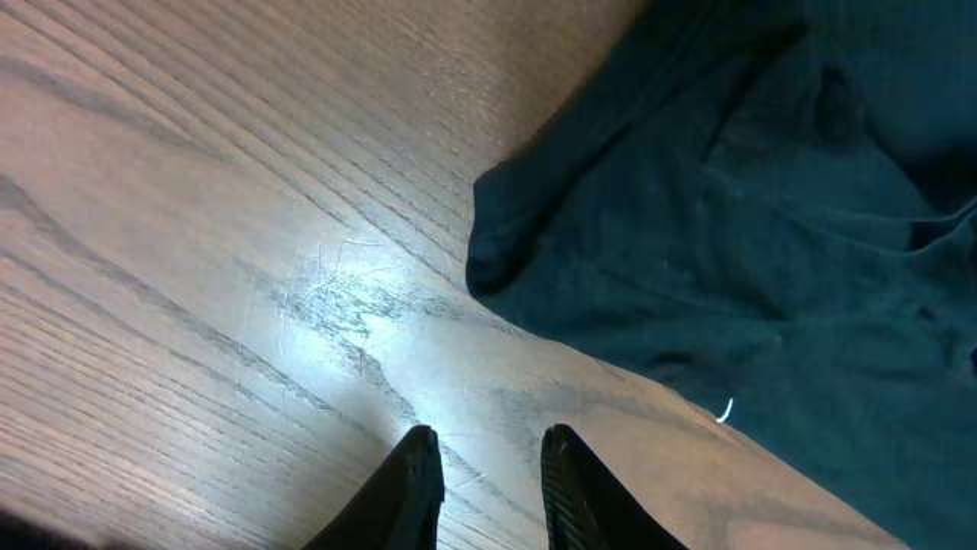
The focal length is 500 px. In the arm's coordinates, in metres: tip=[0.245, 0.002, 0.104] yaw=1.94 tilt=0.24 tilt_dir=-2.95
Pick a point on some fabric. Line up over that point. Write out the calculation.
Fabric: at (724, 234)
Where the gripper would land: (477, 296)
Offset right in the picture ≈ 0.102 m
Offset up in the picture ≈ 0.027 m
Picture right, in the arm's axes = (cos(yaw), sin(yaw)) = (cos(1.94), sin(1.94)) = (-0.361, 0.933)
Picture up, in the arm's axes = (-sin(yaw), cos(yaw)) = (-0.933, -0.361)
Move = offset right · picture right + offset up · picture up = 0.102 · (-0.361, 0.933) + 0.027 · (-0.933, -0.361) = (-0.062, 0.085) m
Target = tip + move = (0.245, 0.002) + (-0.062, 0.085) = (0.183, 0.087) m
Length of the move = √((-0.062)² + 0.085²) = 0.105 m
Lined up already (within 0.02 m)? 0.105 ≥ 0.02, so no
